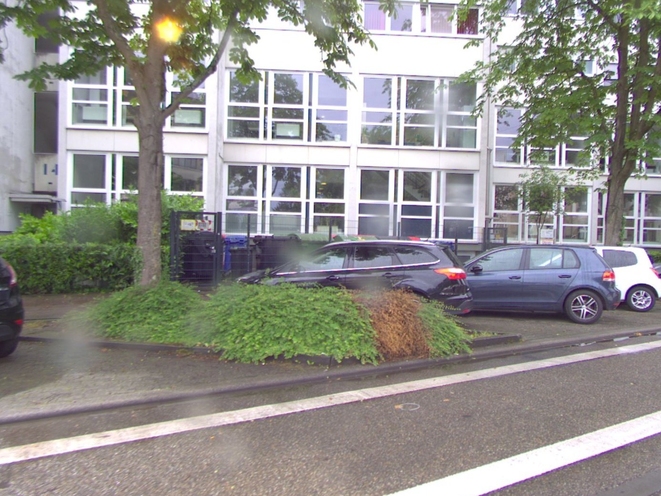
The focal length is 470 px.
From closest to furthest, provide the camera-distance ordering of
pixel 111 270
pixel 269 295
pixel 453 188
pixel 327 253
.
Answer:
pixel 269 295, pixel 327 253, pixel 111 270, pixel 453 188

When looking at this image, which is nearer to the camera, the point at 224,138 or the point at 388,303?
the point at 388,303

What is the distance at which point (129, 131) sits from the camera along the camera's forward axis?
56.3 feet

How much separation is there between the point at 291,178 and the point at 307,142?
16.8ft

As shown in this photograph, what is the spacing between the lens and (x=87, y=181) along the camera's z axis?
19014 mm

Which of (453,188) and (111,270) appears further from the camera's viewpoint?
(453,188)

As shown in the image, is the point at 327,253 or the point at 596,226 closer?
the point at 327,253

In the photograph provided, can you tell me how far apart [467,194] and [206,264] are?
42.1ft

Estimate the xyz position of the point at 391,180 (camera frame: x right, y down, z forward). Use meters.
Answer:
(2.54, -2.68, 19.74)

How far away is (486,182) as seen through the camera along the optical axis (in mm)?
19914

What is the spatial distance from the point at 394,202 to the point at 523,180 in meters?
8.34

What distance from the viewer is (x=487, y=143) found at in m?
24.0

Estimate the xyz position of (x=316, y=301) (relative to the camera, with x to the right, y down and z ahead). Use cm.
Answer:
(-19, 69, 638)

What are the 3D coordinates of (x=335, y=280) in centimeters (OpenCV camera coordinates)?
(9, 53, 806)

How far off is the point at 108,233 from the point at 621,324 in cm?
1122

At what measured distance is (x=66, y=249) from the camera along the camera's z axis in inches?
403

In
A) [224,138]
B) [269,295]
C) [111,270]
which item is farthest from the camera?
[224,138]

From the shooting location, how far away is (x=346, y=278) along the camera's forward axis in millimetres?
8023

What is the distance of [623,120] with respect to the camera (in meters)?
13.7

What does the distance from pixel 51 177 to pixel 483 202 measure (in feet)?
56.5

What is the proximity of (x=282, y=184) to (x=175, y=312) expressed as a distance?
18.0 metres

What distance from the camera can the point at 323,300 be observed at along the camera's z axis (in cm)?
645

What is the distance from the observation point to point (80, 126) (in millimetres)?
17074
